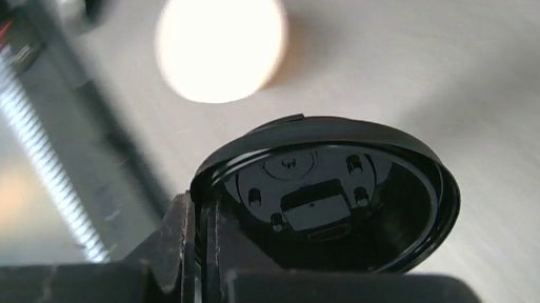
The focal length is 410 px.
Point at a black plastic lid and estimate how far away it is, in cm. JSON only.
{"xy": [330, 194], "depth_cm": 15.3}
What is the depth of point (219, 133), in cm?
41.5
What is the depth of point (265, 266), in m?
0.085
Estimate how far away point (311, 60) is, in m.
0.355
